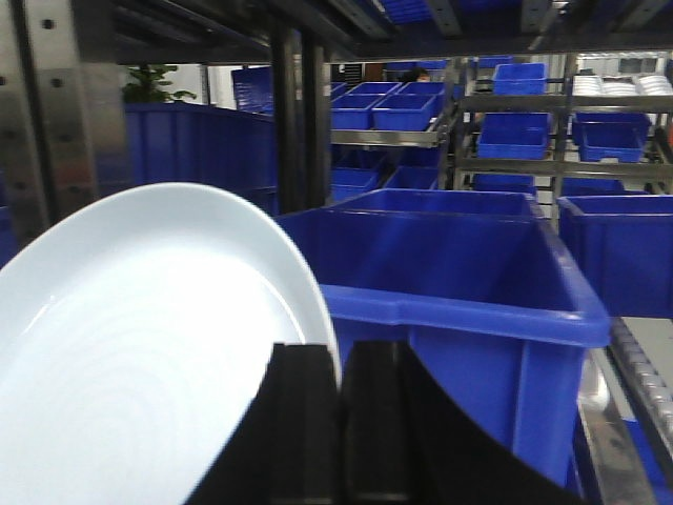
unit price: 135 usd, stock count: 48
> What depth would a depth sensor at the camera report for the surface at 319,435?
8.4 cm
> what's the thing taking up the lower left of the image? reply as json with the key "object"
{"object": "white round plate-like item"}
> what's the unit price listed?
135 usd
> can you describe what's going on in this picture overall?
a smooth white rounded object fills the lower left, close to the camera, with dark gripper parts beside it at the bottom. behind it is a big blue bin, and further back there are metal racks holding more blue containers.
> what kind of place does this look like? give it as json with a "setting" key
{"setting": "storage area with metal shelving racks"}
